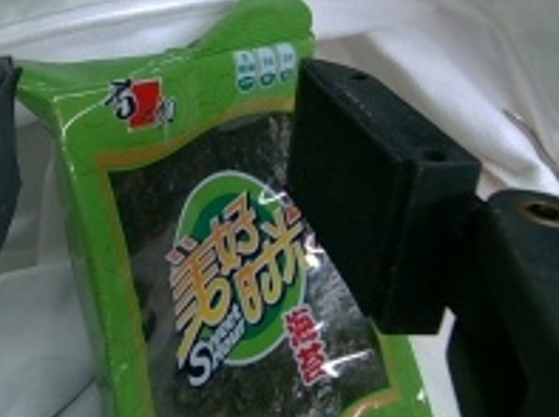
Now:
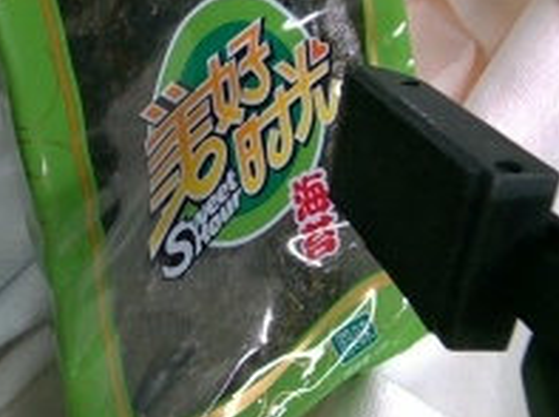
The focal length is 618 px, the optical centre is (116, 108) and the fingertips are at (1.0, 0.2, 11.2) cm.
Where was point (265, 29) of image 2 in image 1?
[250, 199]
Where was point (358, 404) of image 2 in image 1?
out of view
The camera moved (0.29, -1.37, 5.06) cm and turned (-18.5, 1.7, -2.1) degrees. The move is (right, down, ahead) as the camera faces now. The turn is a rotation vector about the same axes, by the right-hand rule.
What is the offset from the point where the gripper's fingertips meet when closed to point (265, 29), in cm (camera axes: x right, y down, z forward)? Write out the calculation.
Same point in image 1: (250, 199)
Lens distortion: small
Without the rotation = (250, 199) rotated by (18.5, -1.7, 2.1) degrees = (232, 2)
Disparity in x = 232 - 265 = -33 px
Pixels from centre = 232 - 116 = 116 px
Depth = (focal length * move right - pixels from centre * move ahead) / disparity = (618 * 0.29 - 116 * 5.06) / (-33) = (179.22 - 586.96) / (-33) = -407.74 / (-33) = 12.4 cm
Right of the camera = (x - centre x) * depth / focal length = (265 - 116) * 12.4 / 618 = 3.0 cm
Down from the camera = (y - centre y) * depth / focal length = (29 - 108) * 12.4 / 618 = -1.6 cm
From the fingertips = (right, down, depth) - fingertips = (3.0, -1.6, 12.4) - (1.0, 0.2, 11.2) = (2.0, -1.8, 1.2) cm
If I closed now, would that point be between the fingertips? no
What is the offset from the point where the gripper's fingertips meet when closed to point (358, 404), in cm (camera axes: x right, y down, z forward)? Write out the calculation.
Same point in image 1: out of view, so can't triangulate
Estimated depth ~ 14.5 cm
Right of the camera = (x - centre x) * depth / focal length = (358 - 116) * 14.5 / 618 = 5.7 cm
Down from the camera = (y - centre y) * depth / focal length = (404 - 108) * 14.5 / 618 = 6.9 cm
From the fingertips = (right, down, depth) - fingertips = (5.7, 6.9, 14.5) - (1.0, 0.2, 11.2) = (4.7, 6.7, 3.3) cm
If I closed now, would that point be between the fingertips? no
